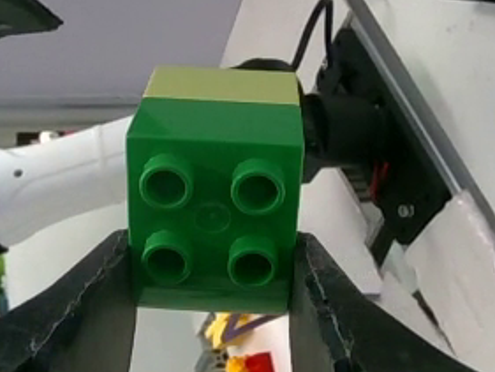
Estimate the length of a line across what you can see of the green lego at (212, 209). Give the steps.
True size ≈ 5.0 cm
Edges: (209, 311), (217, 69)
Size in pixels = sqrt((217 - 209)^2 + (311 - 69)^2) = 242 px
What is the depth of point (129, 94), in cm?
89.5
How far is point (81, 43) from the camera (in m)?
0.810
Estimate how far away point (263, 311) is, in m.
0.137
